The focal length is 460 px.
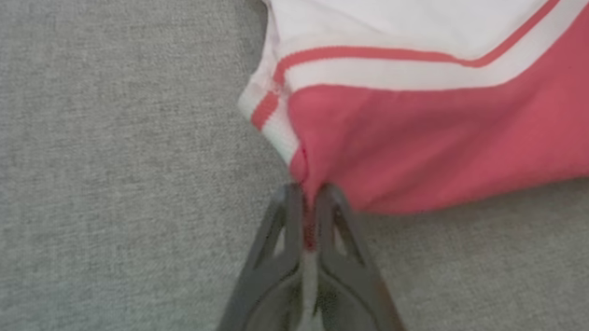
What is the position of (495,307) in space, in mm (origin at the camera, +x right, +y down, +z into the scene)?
(56, 39, 124)

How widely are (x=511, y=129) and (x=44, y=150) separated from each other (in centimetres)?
14.4

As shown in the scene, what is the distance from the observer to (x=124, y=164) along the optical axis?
0.13m

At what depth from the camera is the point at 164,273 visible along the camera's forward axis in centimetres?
11.6

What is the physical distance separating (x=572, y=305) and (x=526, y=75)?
79 millimetres

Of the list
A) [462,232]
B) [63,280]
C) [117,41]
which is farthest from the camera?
[117,41]

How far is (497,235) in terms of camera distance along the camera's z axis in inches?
5.37

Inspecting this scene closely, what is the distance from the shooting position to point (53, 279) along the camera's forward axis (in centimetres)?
11.2

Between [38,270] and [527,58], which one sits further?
[527,58]

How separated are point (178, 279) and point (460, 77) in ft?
0.33

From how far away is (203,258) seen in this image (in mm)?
120

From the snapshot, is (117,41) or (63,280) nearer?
(63,280)

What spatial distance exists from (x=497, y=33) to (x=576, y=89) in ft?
0.12

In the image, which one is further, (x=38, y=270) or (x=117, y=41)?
(x=117, y=41)

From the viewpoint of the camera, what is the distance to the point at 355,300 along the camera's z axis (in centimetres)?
7.2

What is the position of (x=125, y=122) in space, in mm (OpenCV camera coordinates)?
(-52, -13, 140)

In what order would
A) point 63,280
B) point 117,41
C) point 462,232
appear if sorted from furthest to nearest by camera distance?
point 117,41 > point 462,232 > point 63,280

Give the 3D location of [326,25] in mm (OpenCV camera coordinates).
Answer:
(10, -43, 140)

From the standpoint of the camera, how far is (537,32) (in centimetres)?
17.4

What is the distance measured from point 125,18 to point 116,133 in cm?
5.4

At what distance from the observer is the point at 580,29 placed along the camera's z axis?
18.5cm

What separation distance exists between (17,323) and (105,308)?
0.02m

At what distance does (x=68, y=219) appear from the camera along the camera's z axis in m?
0.12
